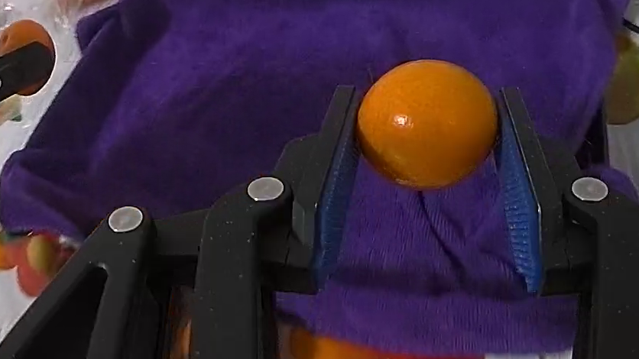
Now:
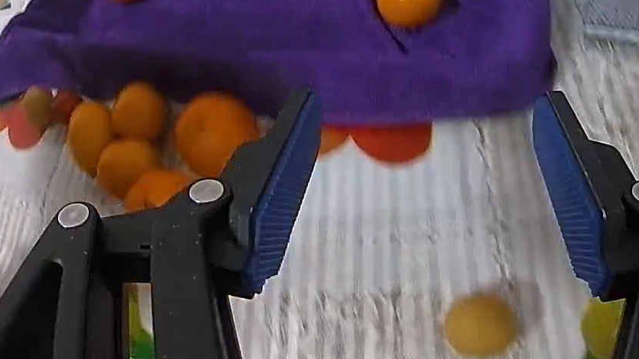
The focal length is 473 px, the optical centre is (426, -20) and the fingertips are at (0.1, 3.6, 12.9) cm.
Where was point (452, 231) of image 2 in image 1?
out of view
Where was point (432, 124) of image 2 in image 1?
[485, 358]
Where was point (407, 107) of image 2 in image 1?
[458, 340]
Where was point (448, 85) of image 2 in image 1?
[508, 315]
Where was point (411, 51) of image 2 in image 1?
[464, 263]
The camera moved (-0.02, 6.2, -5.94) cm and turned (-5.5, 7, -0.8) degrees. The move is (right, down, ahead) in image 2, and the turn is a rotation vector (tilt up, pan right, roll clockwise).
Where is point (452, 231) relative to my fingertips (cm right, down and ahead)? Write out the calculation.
Same point in image 1: out of view, so can't triangulate
Depth ≈ 17.8 cm
Right of the camera ≈ 1.1 cm
Down from the camera ≈ 10.5 cm
Offset = (right, down, depth) - fingertips = (1.1, 10.5, 17.8) - (0.1, 3.6, 12.9) = (1.0, 6.9, 4.9) cm
Between the fingers? no
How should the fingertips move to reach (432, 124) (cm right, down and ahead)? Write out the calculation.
Same point in image 1: (485, 358)
Lens distortion: too large to triangulate
Depth ≈ 21.6 cm
Right of the camera ≈ 0.3 cm
Down from the camera ≈ 6.8 cm
Offset = (right, down, depth) - fingertips = (0.3, 6.8, 21.6) - (0.1, 3.6, 12.9) = (0.2, 3.2, 8.7) cm
Between the fingers? no
